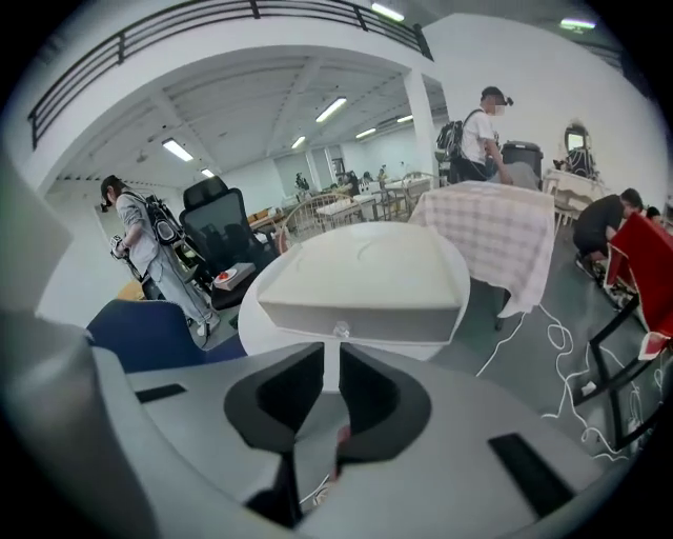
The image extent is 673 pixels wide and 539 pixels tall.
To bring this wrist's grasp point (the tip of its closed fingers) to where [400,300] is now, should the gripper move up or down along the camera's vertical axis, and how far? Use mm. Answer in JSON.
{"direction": "up", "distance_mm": 24}

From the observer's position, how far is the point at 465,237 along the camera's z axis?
619mm

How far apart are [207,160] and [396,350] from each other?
5.534m

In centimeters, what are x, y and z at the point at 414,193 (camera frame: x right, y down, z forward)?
(125.1, -117.3, 222.9)

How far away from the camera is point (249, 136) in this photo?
3088mm

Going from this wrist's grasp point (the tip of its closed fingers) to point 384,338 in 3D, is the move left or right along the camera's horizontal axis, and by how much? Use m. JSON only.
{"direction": "right", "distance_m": 0.062}

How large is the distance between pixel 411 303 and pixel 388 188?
9.009 ft

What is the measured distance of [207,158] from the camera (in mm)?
3015

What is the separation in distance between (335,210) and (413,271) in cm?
172.0

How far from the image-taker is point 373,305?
141 millimetres

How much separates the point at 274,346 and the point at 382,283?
0.176 m

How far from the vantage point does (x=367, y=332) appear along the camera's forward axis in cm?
16.7

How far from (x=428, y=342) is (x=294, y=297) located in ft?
0.523

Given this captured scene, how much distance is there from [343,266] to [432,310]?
118 millimetres

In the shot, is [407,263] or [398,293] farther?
[407,263]

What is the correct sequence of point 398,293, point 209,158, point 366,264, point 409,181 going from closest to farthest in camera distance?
point 398,293, point 366,264, point 409,181, point 209,158

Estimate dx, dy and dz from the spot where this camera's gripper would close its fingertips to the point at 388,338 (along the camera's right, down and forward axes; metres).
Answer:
(0.066, 0.026, 0.057)

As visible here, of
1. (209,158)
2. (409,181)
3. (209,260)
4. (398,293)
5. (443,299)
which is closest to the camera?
(443,299)

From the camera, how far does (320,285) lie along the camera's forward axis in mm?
187

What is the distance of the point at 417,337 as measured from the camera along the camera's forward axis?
0.492ft

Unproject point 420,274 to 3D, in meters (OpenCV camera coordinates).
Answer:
(0.087, 0.007, 0.152)

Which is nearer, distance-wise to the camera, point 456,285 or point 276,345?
point 456,285

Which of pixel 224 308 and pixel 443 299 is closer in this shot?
pixel 443 299

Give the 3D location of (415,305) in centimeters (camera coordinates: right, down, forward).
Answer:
(6.9, 3.3, 12.7)

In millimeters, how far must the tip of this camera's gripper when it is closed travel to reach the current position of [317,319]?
78

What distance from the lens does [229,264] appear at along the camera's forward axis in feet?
3.713

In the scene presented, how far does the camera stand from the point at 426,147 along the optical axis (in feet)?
6.588
